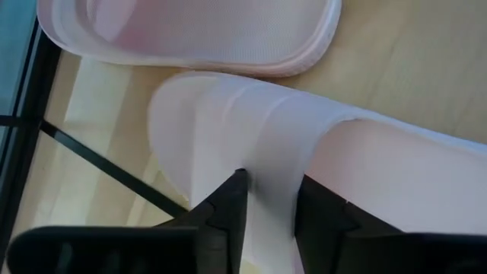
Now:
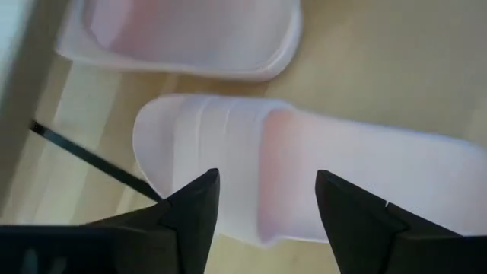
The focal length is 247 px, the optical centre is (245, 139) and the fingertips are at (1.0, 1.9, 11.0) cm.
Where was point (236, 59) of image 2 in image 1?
[259, 49]
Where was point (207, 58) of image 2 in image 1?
[224, 49]
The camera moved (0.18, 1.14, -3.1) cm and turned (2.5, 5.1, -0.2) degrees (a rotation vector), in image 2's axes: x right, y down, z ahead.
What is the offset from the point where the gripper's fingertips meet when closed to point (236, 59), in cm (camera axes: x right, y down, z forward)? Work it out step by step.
Same point in image 1: (259, 49)
Lens distortion: small
Corrected for the turn = (259, 49) rotated by (-2.5, -5.1, 0.2) degrees = (237, 61)
Disparity in y = 61 − 59 = 2 px, too small to triangulate
Depth by eye ≈ 18.0 cm
Right of the camera = (x − centre x) × depth / focal length = (236 − 245) × 18.0 / 247 = -0.7 cm
Down from the camera = (y − centre y) × depth / focal length = (59 − 139) × 18.0 / 247 = -5.8 cm
From the fingertips = (right, down, depth) − fingertips = (-0.7, -5.8, 18.0) − (1.0, 1.9, 11.0) = (-1.7, -7.7, 7.0) cm
Between the fingers? no
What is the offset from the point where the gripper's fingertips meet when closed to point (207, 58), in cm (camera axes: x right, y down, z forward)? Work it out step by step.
Same point in image 1: (224, 49)
Lens distortion: small
Corrected for the turn = (224, 49) rotated by (-2.5, -5.1, 0.2) degrees = (202, 60)
Disparity in x = 202 − 207 = -5 px, too small to triangulate
Depth by eye ≈ 19.2 cm
Right of the camera = (x − centre x) × depth / focal length = (207 − 245) × 19.2 / 247 = -3.0 cm
Down from the camera = (y − centre y) × depth / focal length = (58 − 139) × 19.2 / 247 = -6.3 cm
From the fingertips = (right, down, depth) − fingertips = (-3.0, -6.3, 19.2) − (1.0, 1.9, 11.0) = (-4.0, -8.2, 8.2) cm
Between the fingers? no
